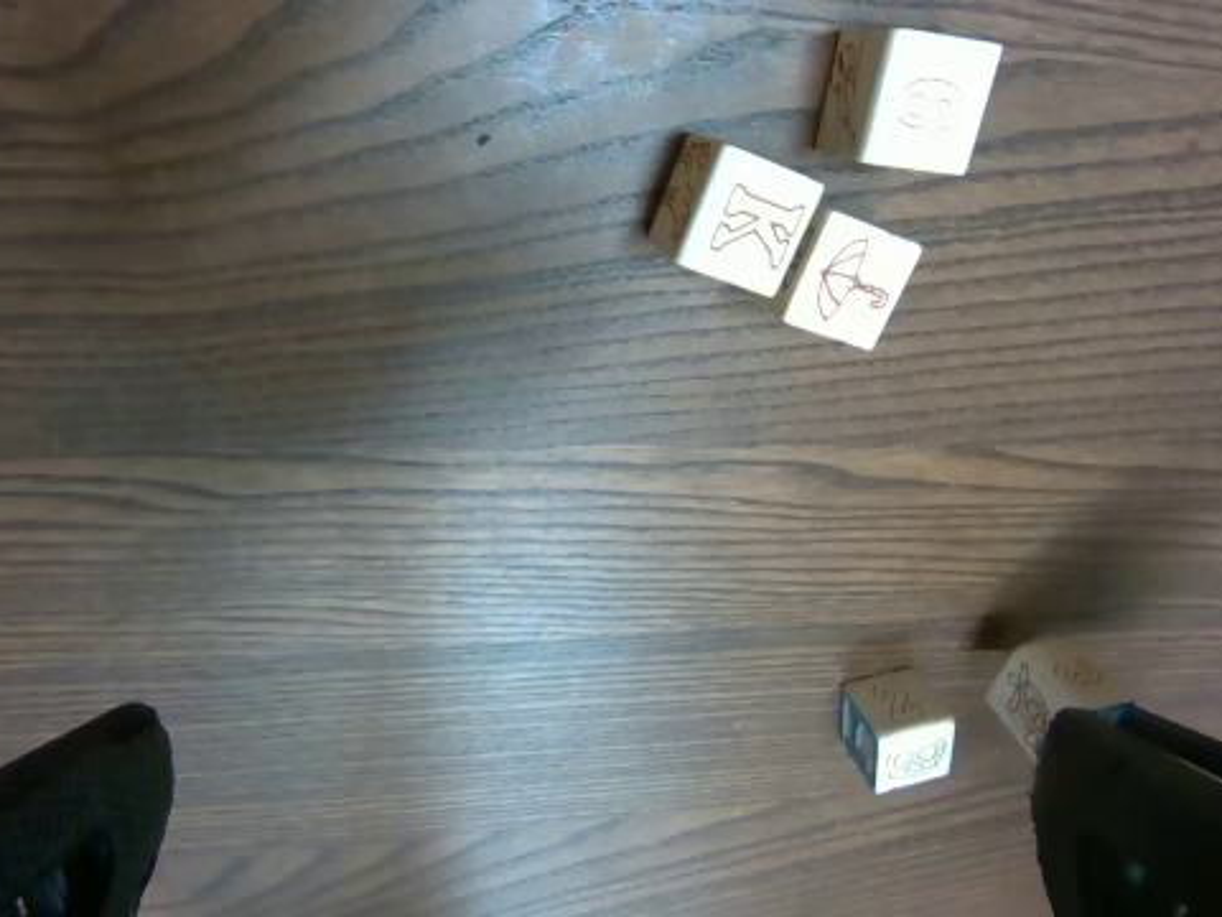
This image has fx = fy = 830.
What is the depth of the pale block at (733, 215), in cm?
19.0
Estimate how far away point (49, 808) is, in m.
0.073
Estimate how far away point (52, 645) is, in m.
0.247
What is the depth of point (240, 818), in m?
0.291
